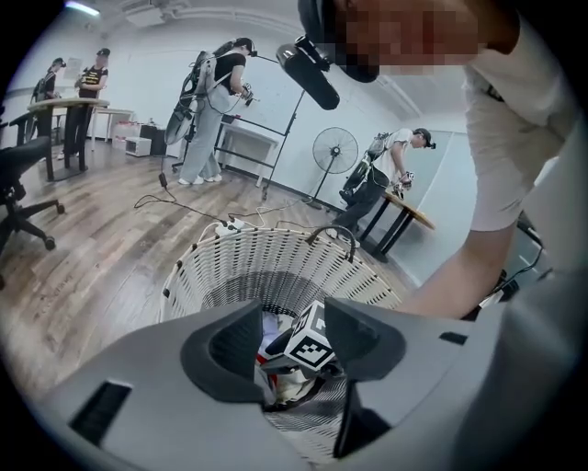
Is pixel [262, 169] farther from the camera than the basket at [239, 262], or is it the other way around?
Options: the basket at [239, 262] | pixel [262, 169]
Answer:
pixel [262, 169]
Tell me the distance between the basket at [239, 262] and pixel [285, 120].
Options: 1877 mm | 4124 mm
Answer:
1877 mm
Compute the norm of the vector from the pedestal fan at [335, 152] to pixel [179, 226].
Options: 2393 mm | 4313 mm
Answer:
2393 mm
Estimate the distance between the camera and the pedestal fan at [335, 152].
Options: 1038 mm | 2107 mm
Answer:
2107 mm
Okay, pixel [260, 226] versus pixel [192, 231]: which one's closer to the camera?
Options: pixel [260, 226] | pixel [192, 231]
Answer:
pixel [192, 231]
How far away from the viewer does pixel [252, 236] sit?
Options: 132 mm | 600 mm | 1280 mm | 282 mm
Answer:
282 mm
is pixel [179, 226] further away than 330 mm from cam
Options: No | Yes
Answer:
Yes
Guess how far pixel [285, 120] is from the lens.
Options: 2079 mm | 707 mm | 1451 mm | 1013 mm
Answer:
1451 mm
